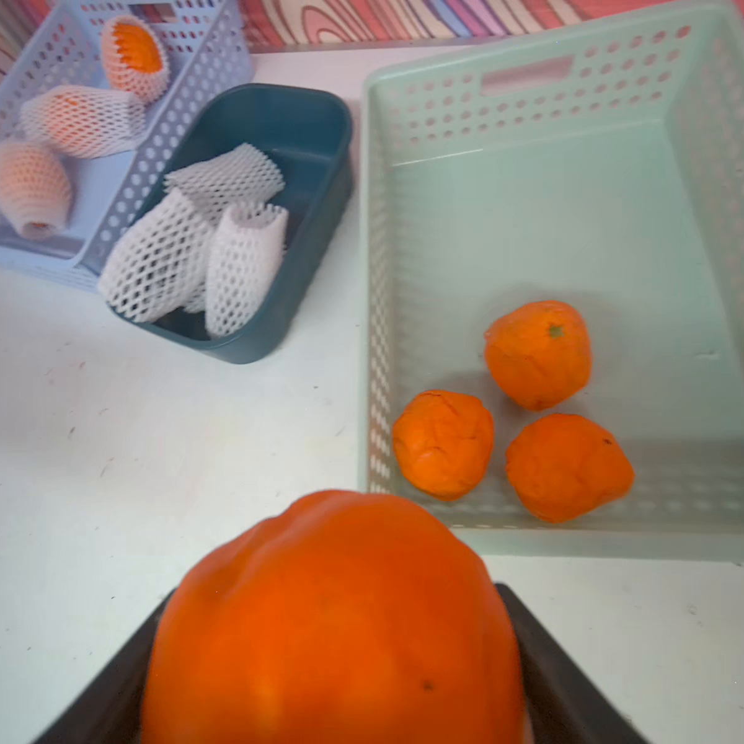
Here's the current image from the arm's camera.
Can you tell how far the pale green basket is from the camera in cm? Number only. 35.9
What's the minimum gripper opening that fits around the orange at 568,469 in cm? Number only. 6.2
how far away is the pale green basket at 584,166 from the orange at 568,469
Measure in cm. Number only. 26.2
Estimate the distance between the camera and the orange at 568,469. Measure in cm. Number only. 23.6
